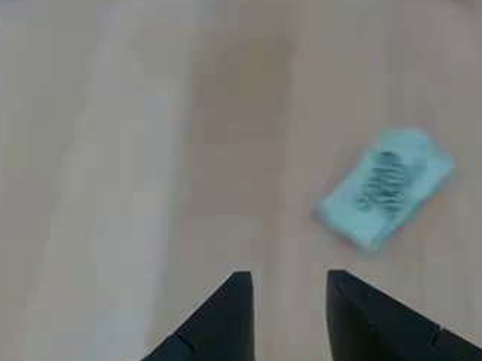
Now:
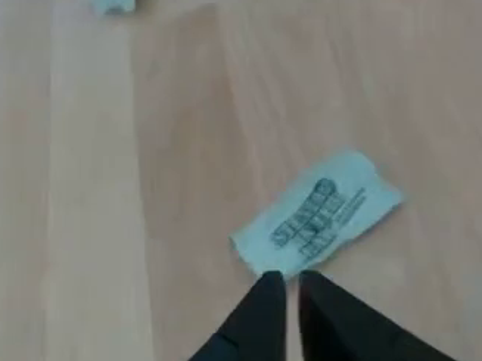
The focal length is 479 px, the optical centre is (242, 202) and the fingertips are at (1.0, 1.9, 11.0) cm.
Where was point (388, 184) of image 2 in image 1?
[442, 156]
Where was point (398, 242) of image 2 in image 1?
[451, 207]
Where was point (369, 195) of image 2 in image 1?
[429, 164]
